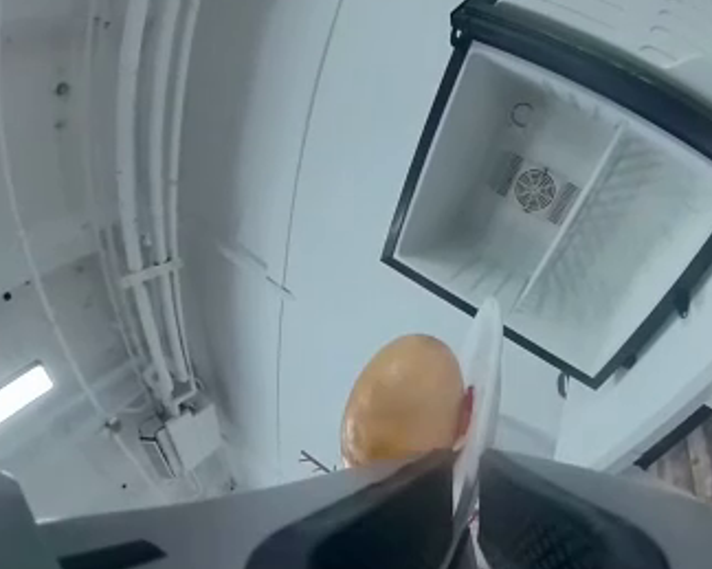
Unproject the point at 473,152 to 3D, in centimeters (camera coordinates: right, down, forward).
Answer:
(21.1, -25.5, 57.9)

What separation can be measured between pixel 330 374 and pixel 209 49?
202.8 centimetres

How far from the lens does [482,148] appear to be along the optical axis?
59.6 cm

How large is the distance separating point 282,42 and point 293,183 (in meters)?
0.67

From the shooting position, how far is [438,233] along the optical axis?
0.67 m

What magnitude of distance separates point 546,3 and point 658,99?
198 mm

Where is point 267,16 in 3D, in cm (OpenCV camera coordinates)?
(-50.8, -125.2, 140.7)

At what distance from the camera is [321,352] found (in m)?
2.07

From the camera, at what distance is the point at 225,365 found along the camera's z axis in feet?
9.87

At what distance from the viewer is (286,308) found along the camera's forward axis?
82.62 inches

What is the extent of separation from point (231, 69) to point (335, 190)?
0.93m

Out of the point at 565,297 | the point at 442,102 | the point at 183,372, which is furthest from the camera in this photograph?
the point at 183,372

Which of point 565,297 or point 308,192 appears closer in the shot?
point 565,297

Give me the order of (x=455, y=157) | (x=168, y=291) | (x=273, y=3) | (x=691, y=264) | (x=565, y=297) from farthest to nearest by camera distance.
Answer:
(x=168, y=291)
(x=273, y=3)
(x=565, y=297)
(x=455, y=157)
(x=691, y=264)

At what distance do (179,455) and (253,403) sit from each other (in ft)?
3.81

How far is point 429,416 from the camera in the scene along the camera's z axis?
0.448 feet

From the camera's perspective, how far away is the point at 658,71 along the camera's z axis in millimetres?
230

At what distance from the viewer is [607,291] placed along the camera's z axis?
0.54 m

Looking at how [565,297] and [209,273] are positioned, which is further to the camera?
[209,273]

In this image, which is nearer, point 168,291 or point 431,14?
point 431,14

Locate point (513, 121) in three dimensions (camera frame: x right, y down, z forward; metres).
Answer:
(0.287, -0.325, 0.557)

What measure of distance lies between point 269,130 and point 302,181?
1.055ft

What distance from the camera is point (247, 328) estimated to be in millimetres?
2491
